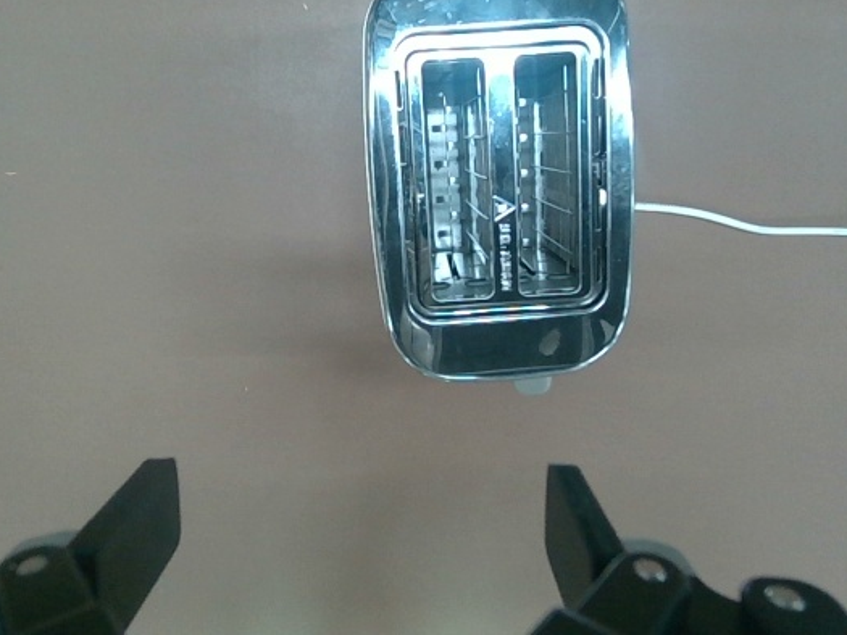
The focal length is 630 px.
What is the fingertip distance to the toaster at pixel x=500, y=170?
It's 0.233 m.

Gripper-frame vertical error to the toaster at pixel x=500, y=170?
Go 0.083 m up.

